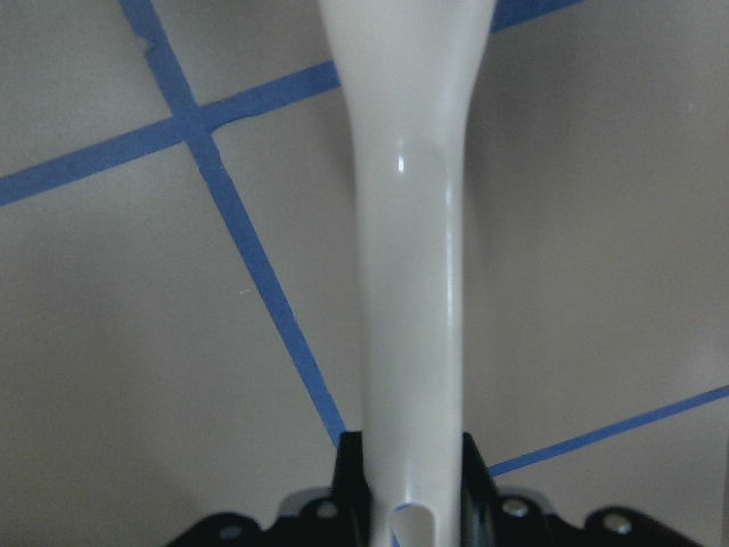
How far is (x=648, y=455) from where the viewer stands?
34.0 cm

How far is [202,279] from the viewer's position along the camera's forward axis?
0.23 meters

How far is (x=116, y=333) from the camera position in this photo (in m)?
0.23

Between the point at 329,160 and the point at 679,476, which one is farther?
the point at 679,476

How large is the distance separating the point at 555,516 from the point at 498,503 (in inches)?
0.57

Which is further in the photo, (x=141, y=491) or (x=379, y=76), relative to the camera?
(x=141, y=491)

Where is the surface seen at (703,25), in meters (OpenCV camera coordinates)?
(0.134, -0.099, 0.211)

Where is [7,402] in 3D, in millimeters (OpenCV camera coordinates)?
(-166, 61, 239)

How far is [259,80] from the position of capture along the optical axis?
0.19 meters

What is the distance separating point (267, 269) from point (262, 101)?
0.07 meters

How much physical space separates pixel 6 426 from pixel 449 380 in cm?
23.4

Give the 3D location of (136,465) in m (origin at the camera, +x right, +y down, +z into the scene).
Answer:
(-0.121, 0.100, 0.270)

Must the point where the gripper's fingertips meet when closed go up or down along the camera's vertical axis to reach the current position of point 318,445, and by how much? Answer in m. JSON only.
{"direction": "down", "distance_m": 0.035}

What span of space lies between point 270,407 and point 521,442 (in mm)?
150

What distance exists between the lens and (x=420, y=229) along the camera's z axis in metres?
0.11

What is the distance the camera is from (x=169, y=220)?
0.695 feet

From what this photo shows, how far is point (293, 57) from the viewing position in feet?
0.63

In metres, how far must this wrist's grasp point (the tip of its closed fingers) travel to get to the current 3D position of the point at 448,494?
0.04

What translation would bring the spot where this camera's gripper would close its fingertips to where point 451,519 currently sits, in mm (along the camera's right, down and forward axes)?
(8, -2, -37)

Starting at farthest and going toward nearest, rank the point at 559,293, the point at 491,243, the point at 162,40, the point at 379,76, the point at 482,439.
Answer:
the point at 482,439, the point at 559,293, the point at 491,243, the point at 162,40, the point at 379,76

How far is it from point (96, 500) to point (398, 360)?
0.24 meters

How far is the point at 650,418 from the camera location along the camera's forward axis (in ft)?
1.06

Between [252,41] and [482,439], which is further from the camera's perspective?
[482,439]

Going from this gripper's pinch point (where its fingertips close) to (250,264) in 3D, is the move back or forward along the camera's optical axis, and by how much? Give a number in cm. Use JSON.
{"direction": "forward", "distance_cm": 6.8}

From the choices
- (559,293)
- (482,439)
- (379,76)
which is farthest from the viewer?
(482,439)

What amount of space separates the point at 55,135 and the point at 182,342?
10.0 centimetres

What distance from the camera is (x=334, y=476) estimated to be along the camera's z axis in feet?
0.43
